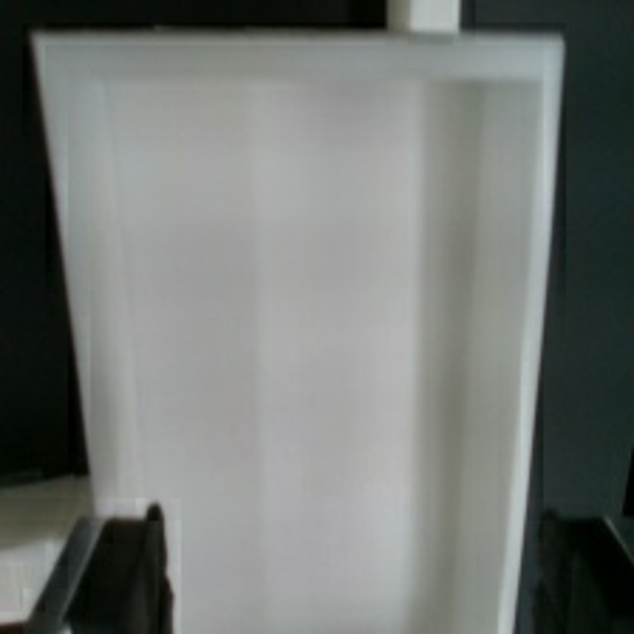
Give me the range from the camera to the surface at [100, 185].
0.192 meters
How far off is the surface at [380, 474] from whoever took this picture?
0.245 meters
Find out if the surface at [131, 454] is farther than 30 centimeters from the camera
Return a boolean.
False
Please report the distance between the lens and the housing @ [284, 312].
0.218 meters
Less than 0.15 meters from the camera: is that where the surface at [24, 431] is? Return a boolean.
False
